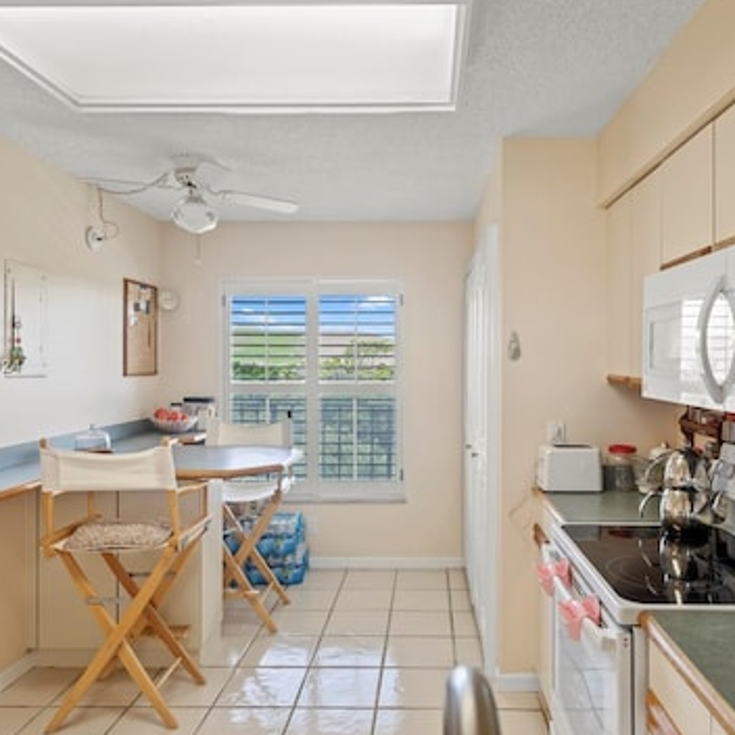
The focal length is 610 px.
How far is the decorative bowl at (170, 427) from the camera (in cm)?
397.5
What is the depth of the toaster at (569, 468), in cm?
243.9
